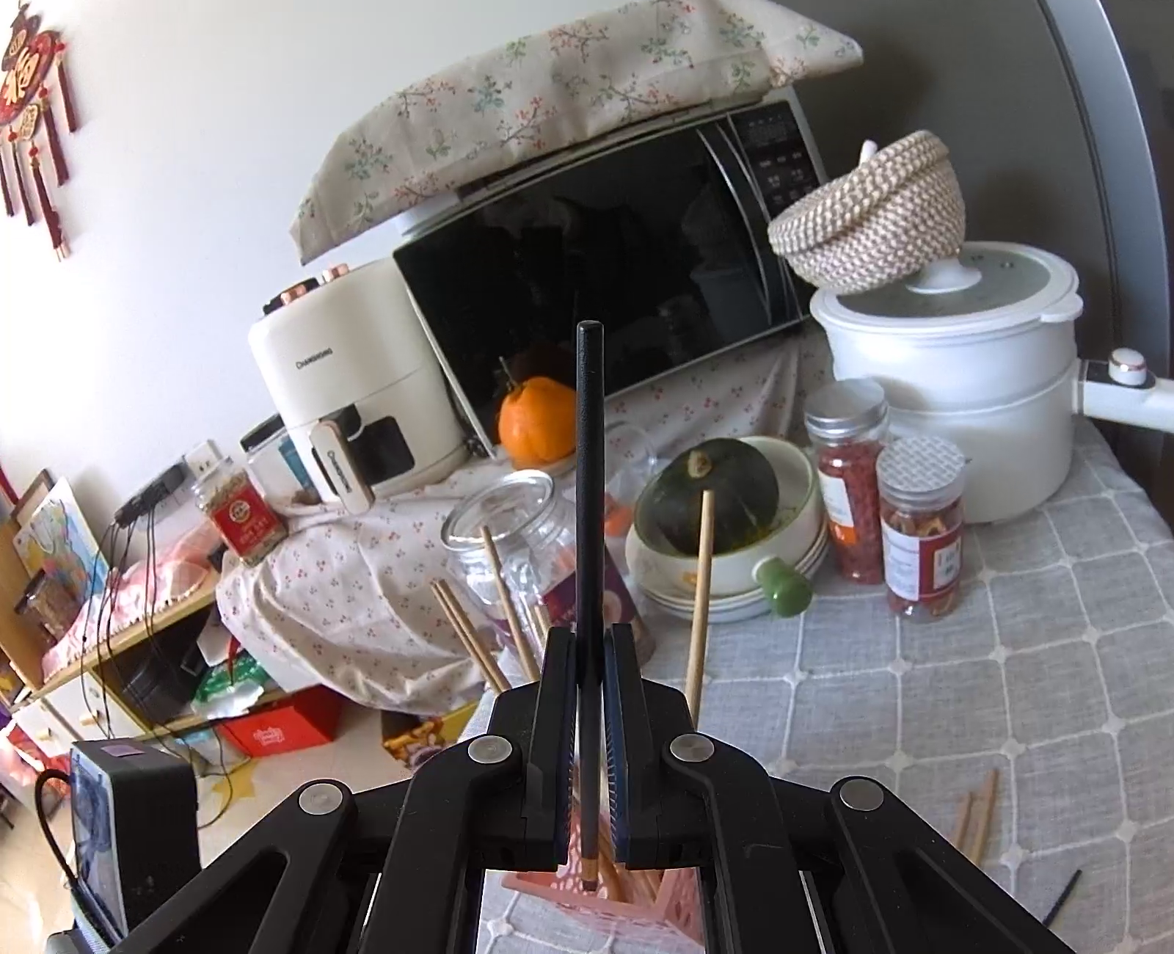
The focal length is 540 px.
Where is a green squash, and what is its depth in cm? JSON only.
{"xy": [731, 468], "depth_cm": 39.7}
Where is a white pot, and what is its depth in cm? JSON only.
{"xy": [968, 346], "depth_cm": 27.7}
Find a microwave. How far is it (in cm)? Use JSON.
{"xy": [637, 230], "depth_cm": 50.2}
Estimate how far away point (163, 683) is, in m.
0.750
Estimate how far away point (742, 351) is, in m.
0.613
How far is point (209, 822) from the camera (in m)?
0.782
